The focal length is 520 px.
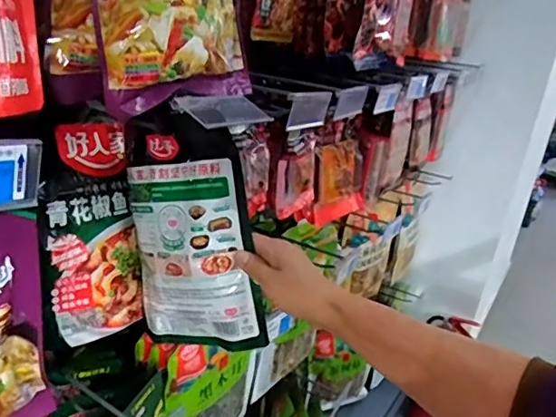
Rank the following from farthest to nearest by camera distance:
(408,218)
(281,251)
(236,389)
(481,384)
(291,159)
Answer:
(408,218), (236,389), (291,159), (281,251), (481,384)

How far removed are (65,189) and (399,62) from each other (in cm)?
82.5

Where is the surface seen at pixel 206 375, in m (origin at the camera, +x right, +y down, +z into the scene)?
(-0.112, 0.262, 0.810)

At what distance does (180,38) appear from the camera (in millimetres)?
456

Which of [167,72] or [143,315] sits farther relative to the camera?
[143,315]

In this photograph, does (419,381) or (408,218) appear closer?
(419,381)

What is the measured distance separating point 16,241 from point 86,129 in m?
0.172

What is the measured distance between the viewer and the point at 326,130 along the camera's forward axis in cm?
90.9

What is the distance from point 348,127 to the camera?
96.5 centimetres

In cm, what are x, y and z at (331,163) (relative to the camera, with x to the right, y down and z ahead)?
(9.7, -8.2, 94.0)

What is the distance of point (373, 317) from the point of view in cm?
46.2

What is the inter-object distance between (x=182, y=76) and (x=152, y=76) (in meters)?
0.032

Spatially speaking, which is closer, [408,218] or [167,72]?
[167,72]

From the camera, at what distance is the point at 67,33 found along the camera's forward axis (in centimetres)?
43.2

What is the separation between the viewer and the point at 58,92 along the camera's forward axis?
44.9cm

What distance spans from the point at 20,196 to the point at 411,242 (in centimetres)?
145.7

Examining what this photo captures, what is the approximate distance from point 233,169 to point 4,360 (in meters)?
0.261

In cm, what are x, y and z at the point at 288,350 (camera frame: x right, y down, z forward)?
(2.1, 28.0, 101.9)

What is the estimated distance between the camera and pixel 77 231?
55.0cm

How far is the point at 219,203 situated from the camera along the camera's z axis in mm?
513

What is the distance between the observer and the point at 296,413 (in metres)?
1.212

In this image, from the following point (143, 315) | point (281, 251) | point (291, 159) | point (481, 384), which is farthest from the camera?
point (291, 159)

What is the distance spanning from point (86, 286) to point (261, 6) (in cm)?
43.5
